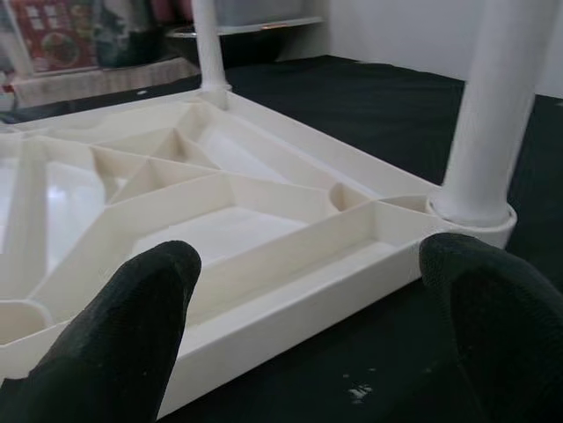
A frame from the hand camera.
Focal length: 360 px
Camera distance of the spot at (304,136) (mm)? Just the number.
373

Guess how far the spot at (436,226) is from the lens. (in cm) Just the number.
22.7

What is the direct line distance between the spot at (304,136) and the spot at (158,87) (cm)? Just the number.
55.5

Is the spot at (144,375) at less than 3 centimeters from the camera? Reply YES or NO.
NO.

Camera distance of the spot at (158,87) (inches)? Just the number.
31.3

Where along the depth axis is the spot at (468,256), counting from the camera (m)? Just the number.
0.082

